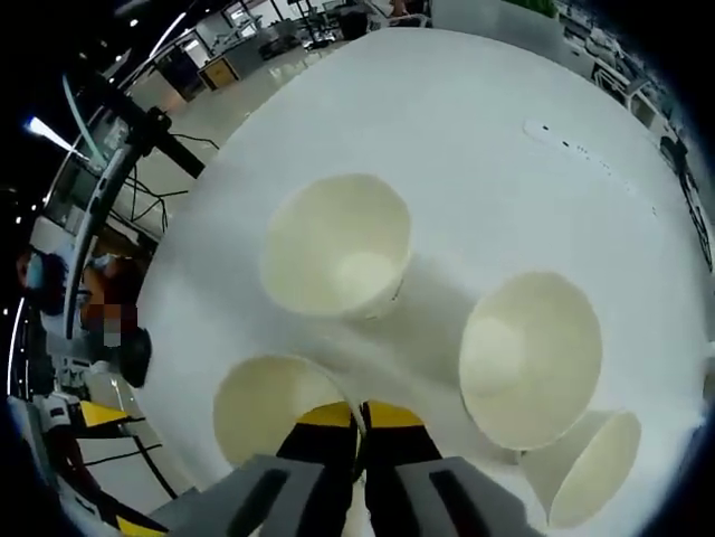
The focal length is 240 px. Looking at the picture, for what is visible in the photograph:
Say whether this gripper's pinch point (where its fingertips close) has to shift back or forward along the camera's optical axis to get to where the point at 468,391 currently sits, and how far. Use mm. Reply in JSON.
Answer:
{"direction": "back", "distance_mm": 56}

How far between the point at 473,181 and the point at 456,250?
0.075m

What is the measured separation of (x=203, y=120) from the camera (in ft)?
6.652

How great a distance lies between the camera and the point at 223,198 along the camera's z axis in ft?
0.827

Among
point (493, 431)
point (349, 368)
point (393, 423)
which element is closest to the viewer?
point (493, 431)

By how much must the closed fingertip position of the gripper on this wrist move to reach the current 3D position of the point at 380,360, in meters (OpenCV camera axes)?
(0.004, -0.004, 0.031)

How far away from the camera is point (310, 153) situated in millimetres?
235

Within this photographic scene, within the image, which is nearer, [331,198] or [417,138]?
[331,198]

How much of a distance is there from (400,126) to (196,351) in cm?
33.5

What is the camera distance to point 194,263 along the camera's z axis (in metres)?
0.233

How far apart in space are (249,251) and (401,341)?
16.6cm

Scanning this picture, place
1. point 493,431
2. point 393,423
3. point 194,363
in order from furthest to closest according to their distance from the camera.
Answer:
point 194,363
point 393,423
point 493,431

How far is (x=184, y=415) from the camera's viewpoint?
0.599ft

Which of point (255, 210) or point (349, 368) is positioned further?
point (255, 210)

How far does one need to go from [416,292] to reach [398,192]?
0.092 m

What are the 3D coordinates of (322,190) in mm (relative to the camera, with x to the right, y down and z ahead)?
(-20, -52, 116)

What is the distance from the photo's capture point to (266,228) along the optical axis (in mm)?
216

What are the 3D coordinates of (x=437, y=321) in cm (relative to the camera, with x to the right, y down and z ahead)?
(5.5, 2.4, 15.7)

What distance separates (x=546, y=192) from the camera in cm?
16.1

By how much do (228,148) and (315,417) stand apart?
41.1 centimetres

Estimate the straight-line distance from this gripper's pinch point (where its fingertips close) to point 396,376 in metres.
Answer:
0.030

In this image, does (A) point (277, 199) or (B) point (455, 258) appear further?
(A) point (277, 199)

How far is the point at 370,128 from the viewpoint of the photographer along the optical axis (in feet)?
0.748

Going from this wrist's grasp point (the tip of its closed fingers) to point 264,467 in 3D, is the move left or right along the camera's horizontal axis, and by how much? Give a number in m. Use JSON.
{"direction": "left", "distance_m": 0.039}

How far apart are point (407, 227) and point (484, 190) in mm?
133

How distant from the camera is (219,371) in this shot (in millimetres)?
185

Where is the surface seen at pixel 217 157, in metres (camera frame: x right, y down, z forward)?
(-0.241, -0.223, 0.299)
